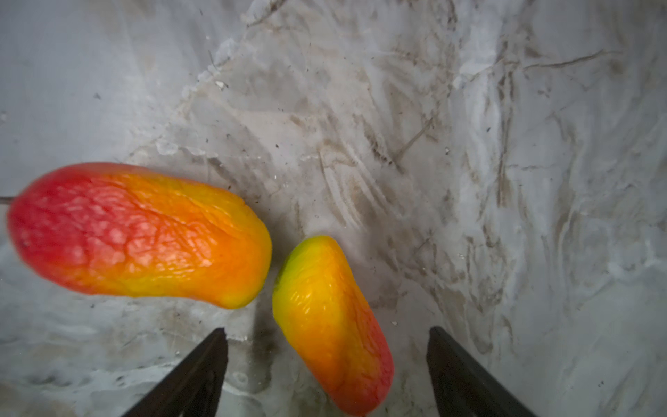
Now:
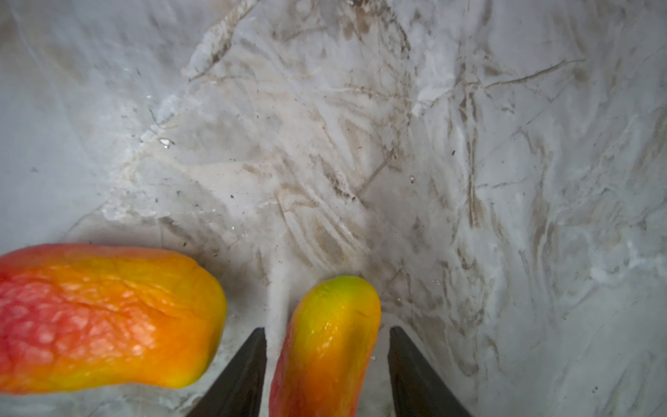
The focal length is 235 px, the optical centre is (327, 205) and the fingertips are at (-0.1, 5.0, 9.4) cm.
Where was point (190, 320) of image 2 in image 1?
[248, 243]
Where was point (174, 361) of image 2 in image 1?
[233, 278]
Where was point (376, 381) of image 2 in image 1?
[395, 345]
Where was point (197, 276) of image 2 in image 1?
[248, 210]
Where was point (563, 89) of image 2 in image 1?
[599, 79]
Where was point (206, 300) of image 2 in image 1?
[258, 231]
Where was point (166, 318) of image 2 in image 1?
[228, 237]
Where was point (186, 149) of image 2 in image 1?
[238, 94]
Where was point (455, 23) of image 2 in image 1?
[502, 1]
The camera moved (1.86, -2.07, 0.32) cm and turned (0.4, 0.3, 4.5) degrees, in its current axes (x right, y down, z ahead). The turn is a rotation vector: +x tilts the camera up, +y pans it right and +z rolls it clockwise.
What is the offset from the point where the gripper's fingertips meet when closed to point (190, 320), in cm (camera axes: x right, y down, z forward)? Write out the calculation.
In image 1: (248, 243)
Lens distortion: small
Without the rotation = (248, 243) rotated by (-0.4, -0.3, -4.5) degrees = (250, 251)
Disparity in y = 251 - 320 = -69 px
Pixels from centre = 251 - 205 = 46 px
Depth = (focal length * move down - pixels from centre * move ahead) / disparity = (235 * (-2.07) - 46 * 0.32) / (-69) = (-486.45 - 14.72) / (-69) = -501.17 / (-69) = 7.3 cm
Right of the camera ~ -4.2 cm
Down from the camera ~ 3.3 cm
Offset = (right, down, depth) - fingertips = (-4.2, 3.3, 7.3) - (-0.1, 5.0, 9.4) = (-4.1, -1.7, -2.1) cm
Would the fingertips close on that exact spot? no
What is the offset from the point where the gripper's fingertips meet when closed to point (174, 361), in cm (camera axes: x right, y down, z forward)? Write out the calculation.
In image 1: (233, 278)
Lens distortion: small
Without the rotation = (233, 278) rotated by (-0.4, -0.3, -4.5) degrees = (237, 287)
Disparity in y = 287 - 361 = -74 px
Pixels from centre = 287 - 205 = 82 px
Depth = (focal length * move down - pixels from centre * move ahead) / disparity = (235 * (-2.07) - 82 * 0.32) / (-74) = (-486.45 - 26.24) / (-74) = -512.69 / (-74) = 6.9 cm
Right of the camera ~ -4.5 cm
Down from the camera ~ 4.3 cm
Offset = (right, down, depth) - fingertips = (-4.5, 4.3, 6.9) - (-0.1, 5.0, 9.4) = (-4.4, -0.7, -2.5) cm
Would the fingertips close on that exact spot? maybe
